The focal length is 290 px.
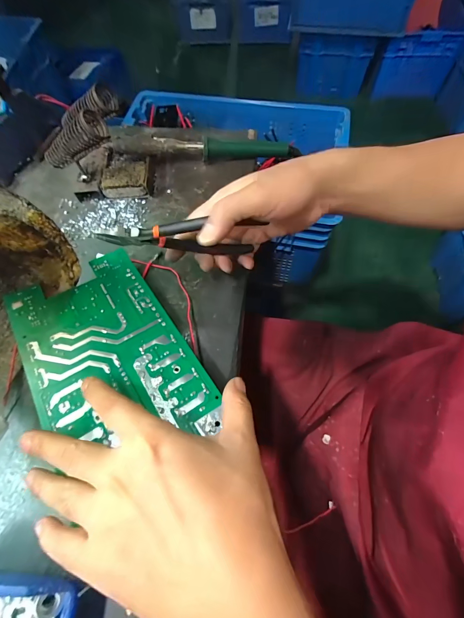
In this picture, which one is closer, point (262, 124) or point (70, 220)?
point (70, 220)

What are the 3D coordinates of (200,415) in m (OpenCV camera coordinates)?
(-0.025, 0.086, 0.234)

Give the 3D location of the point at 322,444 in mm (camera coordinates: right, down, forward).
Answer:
(118, 177, 383)

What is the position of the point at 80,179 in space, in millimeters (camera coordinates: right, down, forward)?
(-204, -176, 396)

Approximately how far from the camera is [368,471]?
14.11 inches

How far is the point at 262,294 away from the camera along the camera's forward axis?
115.2cm

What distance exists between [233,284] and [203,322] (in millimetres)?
58

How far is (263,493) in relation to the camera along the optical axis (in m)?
0.17

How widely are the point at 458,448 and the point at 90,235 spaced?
0.44m

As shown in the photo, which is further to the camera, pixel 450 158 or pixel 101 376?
pixel 450 158

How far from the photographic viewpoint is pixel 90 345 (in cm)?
27.5

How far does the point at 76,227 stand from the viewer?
39.9 centimetres

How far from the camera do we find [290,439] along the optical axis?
494 millimetres

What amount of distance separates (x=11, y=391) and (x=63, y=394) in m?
0.10

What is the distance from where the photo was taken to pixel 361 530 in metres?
0.33

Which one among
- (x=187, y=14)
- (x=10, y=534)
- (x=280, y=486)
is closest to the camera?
(x=10, y=534)

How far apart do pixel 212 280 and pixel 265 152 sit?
22.6cm

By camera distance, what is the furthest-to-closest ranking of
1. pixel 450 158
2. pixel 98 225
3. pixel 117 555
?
pixel 98 225 > pixel 450 158 > pixel 117 555

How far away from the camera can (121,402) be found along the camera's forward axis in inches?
7.89

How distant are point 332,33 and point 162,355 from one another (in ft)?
6.61

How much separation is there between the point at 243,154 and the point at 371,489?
47.2cm

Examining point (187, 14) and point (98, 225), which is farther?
point (187, 14)

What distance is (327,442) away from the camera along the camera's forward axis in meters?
0.38
